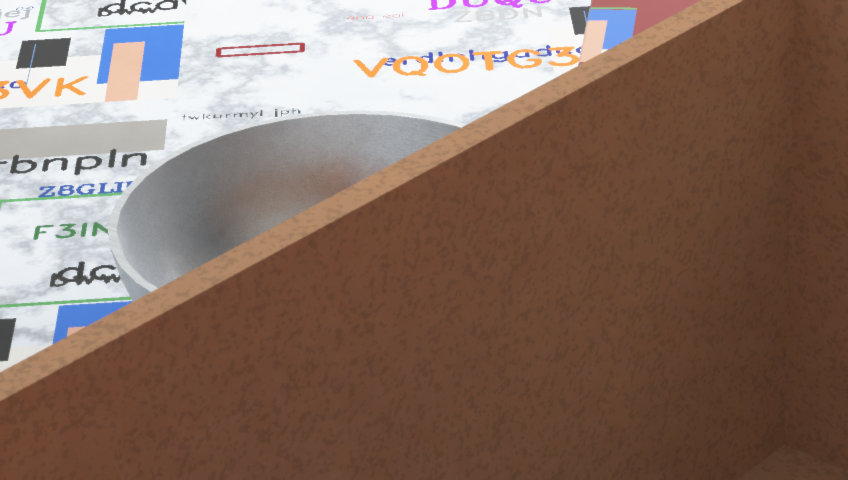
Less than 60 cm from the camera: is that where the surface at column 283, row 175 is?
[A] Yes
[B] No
B
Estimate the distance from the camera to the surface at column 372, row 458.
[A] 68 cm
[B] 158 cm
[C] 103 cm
A
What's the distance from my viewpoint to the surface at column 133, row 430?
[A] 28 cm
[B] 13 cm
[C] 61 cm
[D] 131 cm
C
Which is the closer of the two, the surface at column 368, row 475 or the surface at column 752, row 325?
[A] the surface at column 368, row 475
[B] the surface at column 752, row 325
A
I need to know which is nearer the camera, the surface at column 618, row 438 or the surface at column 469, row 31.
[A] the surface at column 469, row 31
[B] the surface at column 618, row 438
B
